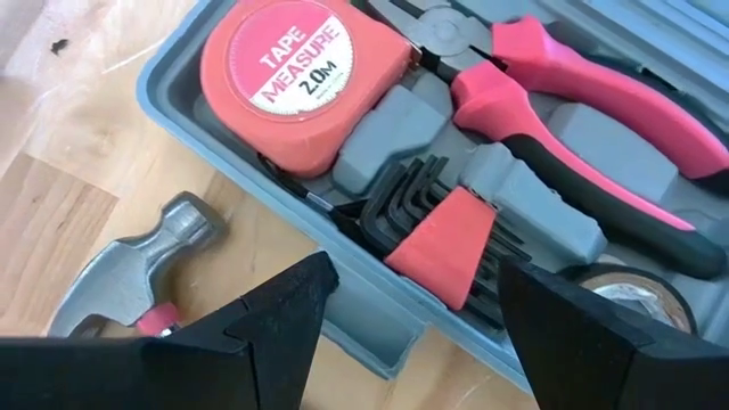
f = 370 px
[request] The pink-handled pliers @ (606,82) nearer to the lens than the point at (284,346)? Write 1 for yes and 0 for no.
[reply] 0
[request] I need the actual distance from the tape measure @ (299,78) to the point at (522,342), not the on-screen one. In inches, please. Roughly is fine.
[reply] 4 inches.
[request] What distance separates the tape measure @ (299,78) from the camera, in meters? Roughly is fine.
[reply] 0.11 meters.
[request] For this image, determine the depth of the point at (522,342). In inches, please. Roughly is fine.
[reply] 3 inches.
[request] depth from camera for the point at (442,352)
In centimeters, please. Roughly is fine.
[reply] 13 centimeters.
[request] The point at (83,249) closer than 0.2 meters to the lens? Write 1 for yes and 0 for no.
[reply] 1
